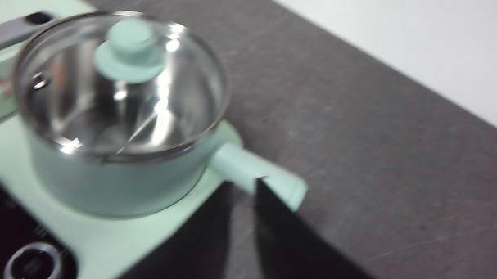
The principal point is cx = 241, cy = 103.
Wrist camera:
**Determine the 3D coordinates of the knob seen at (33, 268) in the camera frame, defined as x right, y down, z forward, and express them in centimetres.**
(-13.6, 10.8, 24.2)

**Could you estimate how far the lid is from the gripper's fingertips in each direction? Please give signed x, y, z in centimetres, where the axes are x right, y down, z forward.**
(-7.8, -2.9, 18.7)

